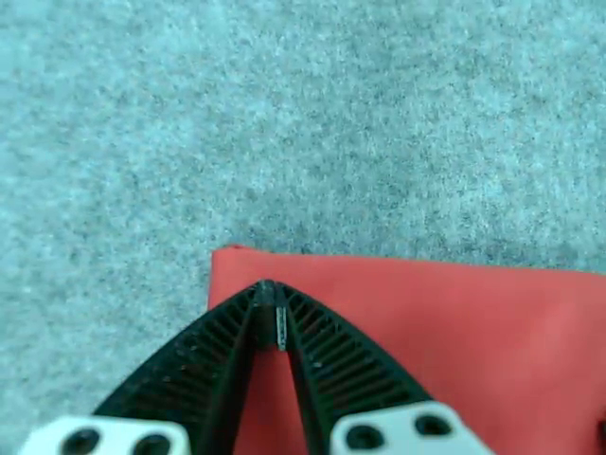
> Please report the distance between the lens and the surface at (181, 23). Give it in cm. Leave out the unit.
14.6
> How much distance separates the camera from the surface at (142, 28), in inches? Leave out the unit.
5.6
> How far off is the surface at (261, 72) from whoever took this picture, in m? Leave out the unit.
0.150
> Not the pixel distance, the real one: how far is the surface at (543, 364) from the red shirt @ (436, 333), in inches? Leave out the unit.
1.4
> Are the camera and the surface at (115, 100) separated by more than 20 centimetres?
No
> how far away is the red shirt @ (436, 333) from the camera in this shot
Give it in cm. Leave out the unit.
13.4
